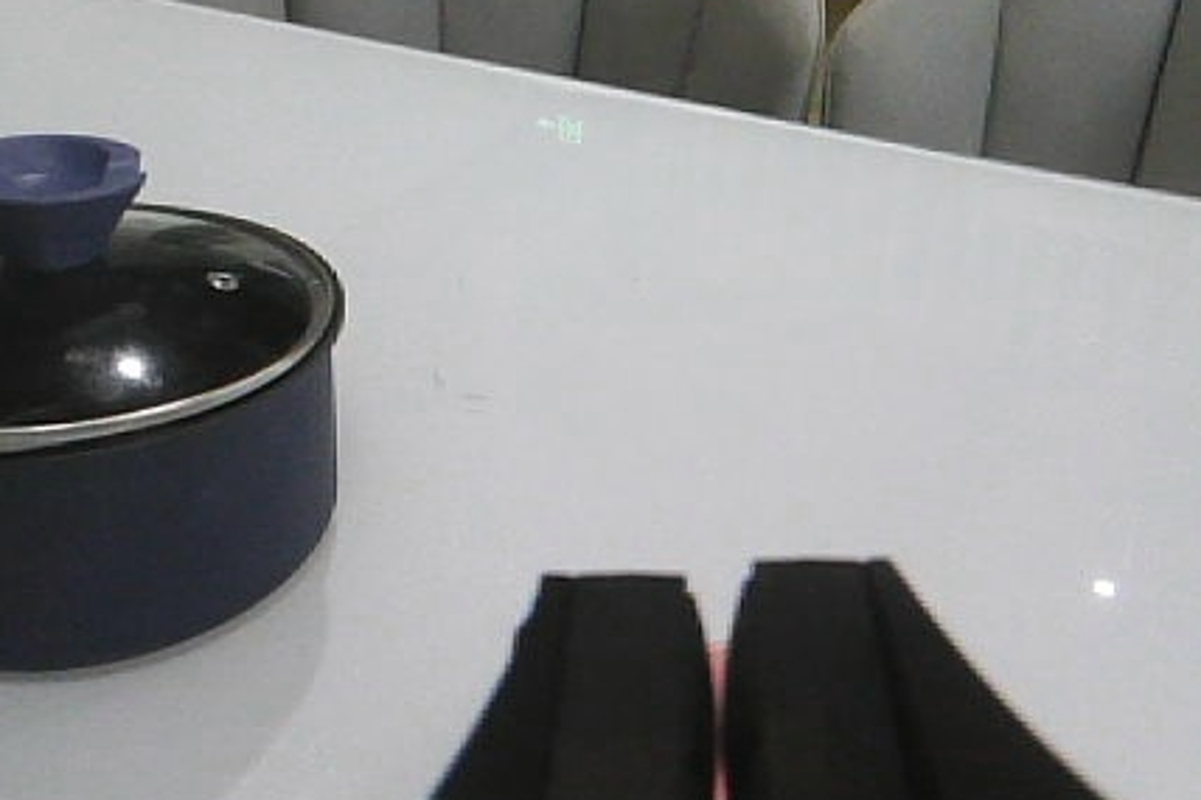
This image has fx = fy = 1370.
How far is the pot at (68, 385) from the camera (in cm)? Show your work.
Physical size ≈ 16.7 cm
Edges: (70, 136), (70, 666)
Size in pixels = 666 − 136 = 530 px
Distance from the camera = focal length × physical size ÷ size in pixels = 1370 × 16.7 ÷ 530 = 43.2 cm
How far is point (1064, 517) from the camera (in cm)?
52.5
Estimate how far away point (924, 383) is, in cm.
60.7
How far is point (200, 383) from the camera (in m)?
0.408
